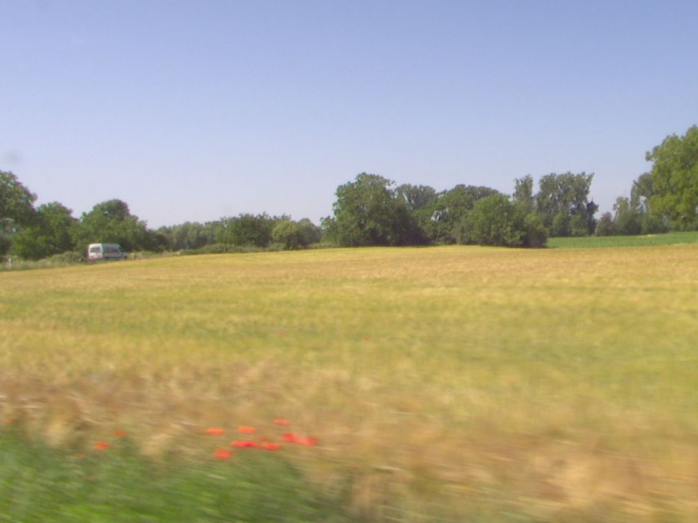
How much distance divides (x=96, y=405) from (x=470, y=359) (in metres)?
4.79

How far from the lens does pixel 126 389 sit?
733cm

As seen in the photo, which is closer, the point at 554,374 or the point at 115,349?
the point at 554,374

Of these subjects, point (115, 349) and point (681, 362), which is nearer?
point (681, 362)

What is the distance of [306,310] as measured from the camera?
18.1 m

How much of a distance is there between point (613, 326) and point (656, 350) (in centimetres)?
285

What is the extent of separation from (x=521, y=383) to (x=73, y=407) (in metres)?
4.40

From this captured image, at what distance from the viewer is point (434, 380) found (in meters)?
8.21

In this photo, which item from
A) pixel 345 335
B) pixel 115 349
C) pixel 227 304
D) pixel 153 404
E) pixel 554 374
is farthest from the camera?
pixel 227 304

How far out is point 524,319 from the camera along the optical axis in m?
14.1

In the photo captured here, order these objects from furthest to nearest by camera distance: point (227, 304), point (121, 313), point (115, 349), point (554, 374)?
point (227, 304) > point (121, 313) > point (115, 349) > point (554, 374)

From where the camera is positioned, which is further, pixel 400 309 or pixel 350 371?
pixel 400 309

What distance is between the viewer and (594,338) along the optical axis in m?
11.0

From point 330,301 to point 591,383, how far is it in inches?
490

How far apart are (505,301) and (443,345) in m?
5.69

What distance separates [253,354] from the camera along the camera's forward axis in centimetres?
1020

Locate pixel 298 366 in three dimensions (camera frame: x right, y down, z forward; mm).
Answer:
(-595, 1253, 9370)

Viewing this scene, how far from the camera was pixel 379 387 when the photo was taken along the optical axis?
24.8 ft

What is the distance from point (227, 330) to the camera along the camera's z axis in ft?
48.8

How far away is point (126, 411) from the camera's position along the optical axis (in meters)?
6.12

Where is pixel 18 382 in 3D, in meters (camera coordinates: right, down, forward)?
(-3.20, 1.15, 7.94)

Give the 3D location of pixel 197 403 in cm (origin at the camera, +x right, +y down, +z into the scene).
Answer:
(-130, 120, 680)

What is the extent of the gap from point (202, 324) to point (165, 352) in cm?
534
